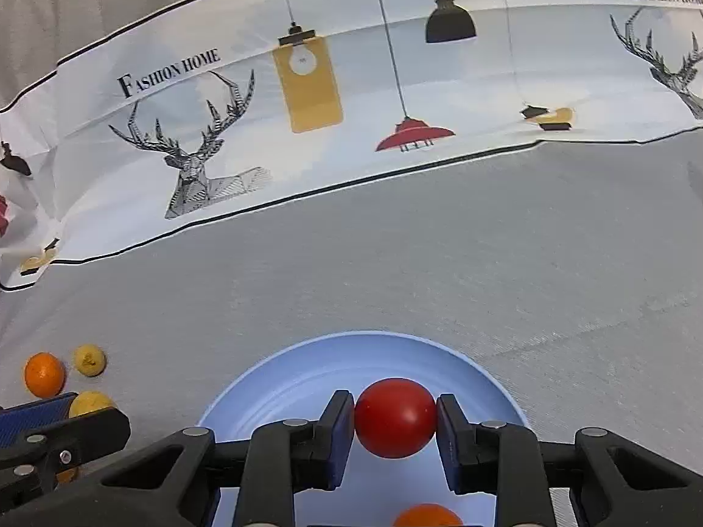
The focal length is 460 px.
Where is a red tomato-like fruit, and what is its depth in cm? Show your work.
Pixel: (394, 411)
Edges: (395, 378), (395, 458)
Span in the image = 458 - 378 = 80 px
Actual span ≈ 2.5 cm
Distance from the camera = focal length × actual span / span in the image = 460 × 2.5 / 80 = 14.4 cm
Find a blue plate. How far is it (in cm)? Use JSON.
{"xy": [293, 384], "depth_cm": 27.5}
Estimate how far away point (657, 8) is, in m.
0.42
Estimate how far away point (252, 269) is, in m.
0.36
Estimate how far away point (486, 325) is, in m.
0.29
